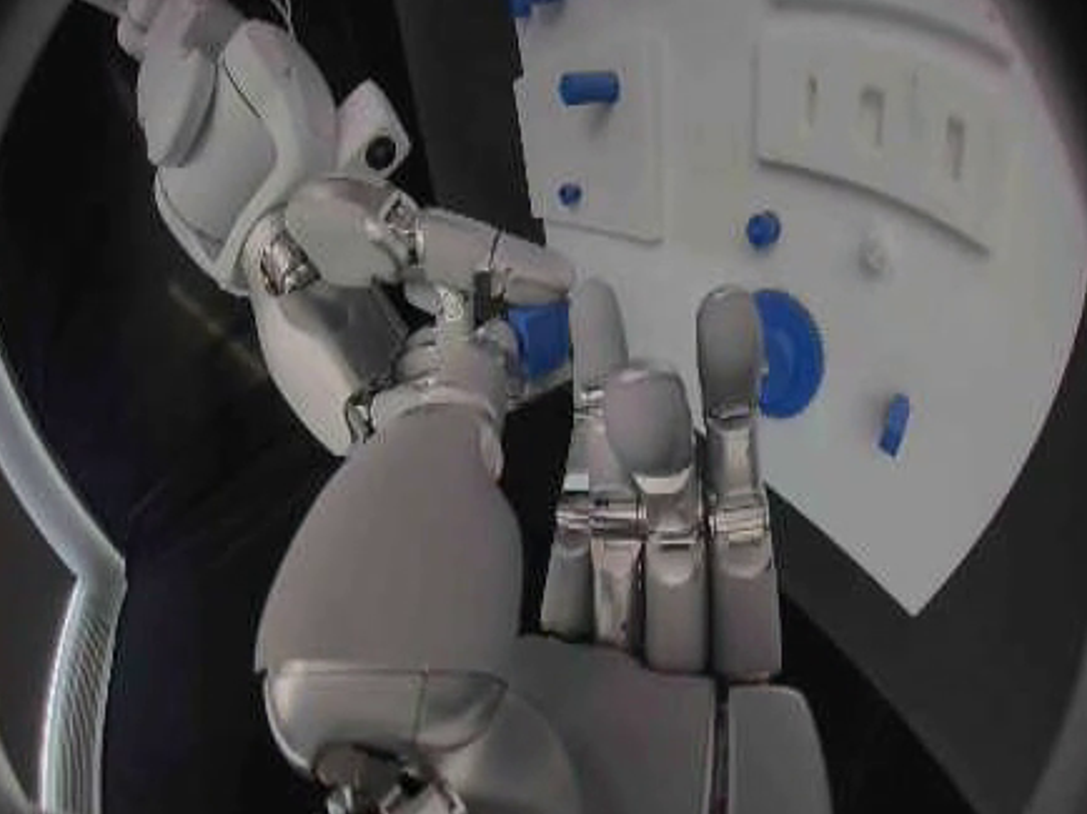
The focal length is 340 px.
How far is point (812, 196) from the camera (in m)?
0.110
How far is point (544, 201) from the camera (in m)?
0.275
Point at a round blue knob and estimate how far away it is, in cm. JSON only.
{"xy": [790, 331], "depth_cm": 13.9}
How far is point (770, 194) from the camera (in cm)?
12.8
